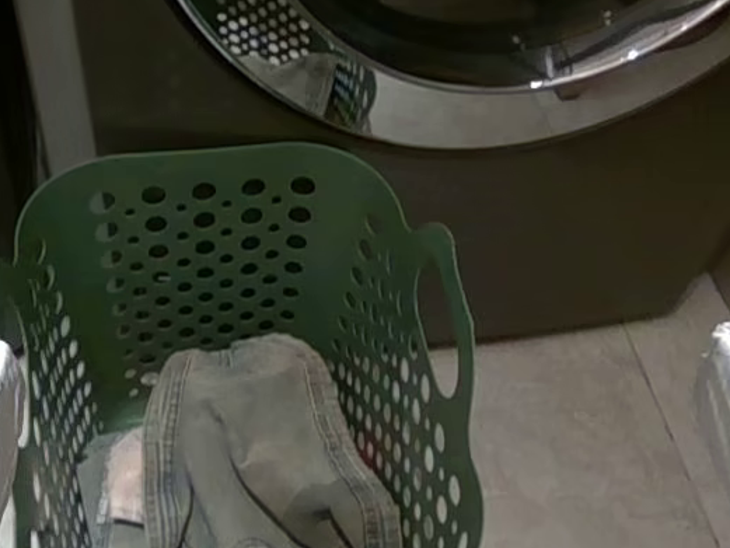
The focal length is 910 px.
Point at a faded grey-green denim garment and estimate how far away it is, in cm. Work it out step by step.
Position in the image: (273, 522)
Opposite edges: (145, 508), (368, 467)
Size in pixels = √((368 - 145)² + (508 - 467)²) = 227 px
Real size ≈ 18.1 cm
Distance = focal length × real size / size in pixels = 910 × 18.1 / 227 = 72.6 cm
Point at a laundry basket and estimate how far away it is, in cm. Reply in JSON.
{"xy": [205, 248], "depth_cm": 78.2}
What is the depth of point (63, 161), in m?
0.738
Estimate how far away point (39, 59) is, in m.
0.657
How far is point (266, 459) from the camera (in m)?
0.731
